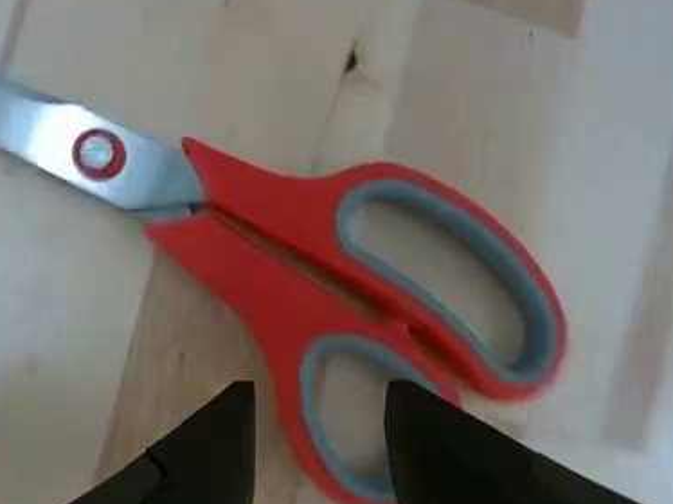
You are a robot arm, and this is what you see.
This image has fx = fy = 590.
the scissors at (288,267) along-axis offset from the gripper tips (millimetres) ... 29
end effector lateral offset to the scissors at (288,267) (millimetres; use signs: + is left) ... 6
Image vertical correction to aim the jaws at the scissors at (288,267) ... up
